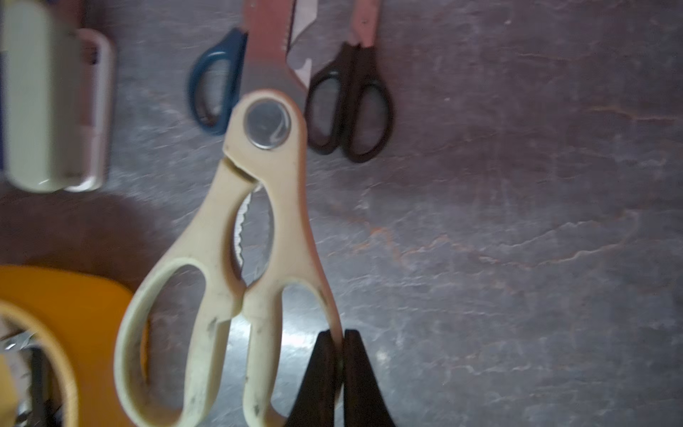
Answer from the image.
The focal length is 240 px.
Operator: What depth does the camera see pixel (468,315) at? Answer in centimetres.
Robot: Its depth is about 18.5cm.
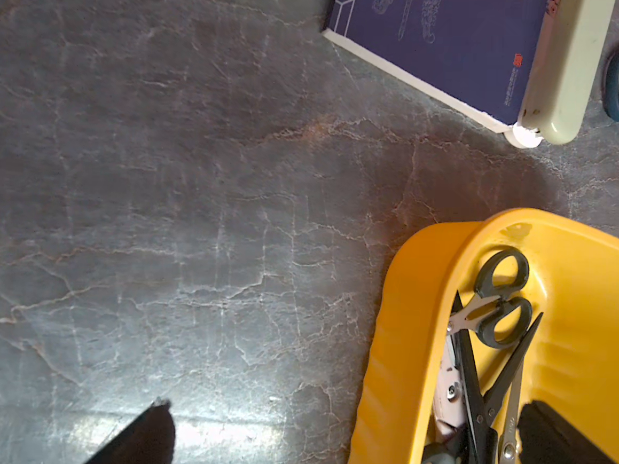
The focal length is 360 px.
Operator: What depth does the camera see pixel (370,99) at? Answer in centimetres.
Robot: Its depth is about 19.3cm.
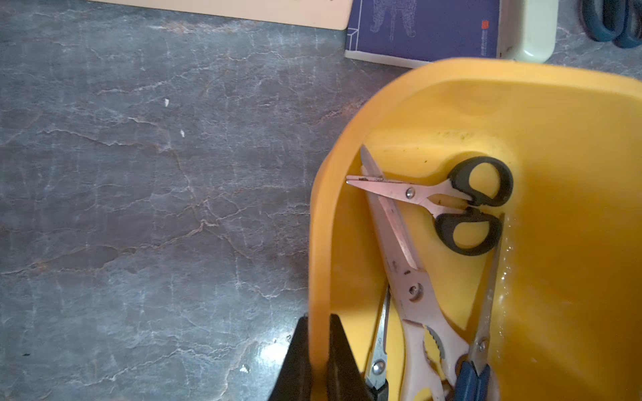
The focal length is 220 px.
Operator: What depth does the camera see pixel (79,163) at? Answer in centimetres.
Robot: Its depth is about 18.3cm.
